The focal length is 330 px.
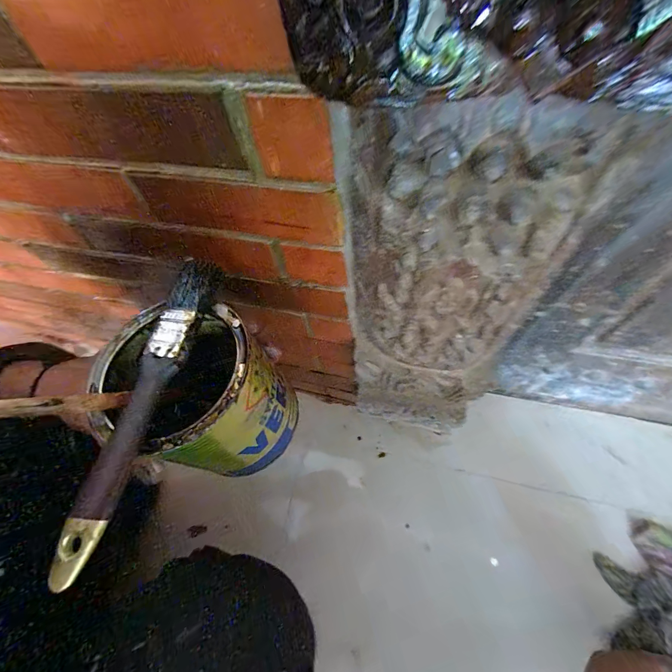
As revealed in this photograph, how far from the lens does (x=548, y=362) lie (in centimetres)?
52.5

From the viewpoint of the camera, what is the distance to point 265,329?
471 mm

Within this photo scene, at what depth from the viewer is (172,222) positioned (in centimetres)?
31.5

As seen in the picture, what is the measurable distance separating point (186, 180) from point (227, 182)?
0.038 meters

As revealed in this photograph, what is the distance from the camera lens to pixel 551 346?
0.489 m

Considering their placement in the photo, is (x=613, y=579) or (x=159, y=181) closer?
(x=159, y=181)

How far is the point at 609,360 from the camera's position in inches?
18.97

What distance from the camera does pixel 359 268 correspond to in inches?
11.86

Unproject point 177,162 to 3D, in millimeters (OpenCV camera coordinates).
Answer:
(-123, -135, 253)

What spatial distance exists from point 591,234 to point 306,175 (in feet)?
0.943

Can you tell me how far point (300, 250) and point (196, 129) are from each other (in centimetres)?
12.0

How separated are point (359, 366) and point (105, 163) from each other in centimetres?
34.6

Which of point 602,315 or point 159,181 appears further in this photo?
point 602,315

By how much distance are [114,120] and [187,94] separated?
0.077m

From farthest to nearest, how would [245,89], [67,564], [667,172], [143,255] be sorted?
[143,255] > [667,172] > [245,89] > [67,564]

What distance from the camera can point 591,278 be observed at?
1.207 ft

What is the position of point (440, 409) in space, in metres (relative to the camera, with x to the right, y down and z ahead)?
(0.165, 0.116, 0.514)

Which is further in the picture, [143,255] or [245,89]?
[143,255]

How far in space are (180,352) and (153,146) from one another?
17.1 centimetres

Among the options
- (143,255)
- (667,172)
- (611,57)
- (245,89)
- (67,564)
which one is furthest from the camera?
(143,255)

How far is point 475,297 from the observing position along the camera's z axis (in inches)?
9.75

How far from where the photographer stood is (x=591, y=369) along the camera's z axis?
0.511 meters

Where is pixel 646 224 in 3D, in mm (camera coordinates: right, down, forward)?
(287, -103, 301)
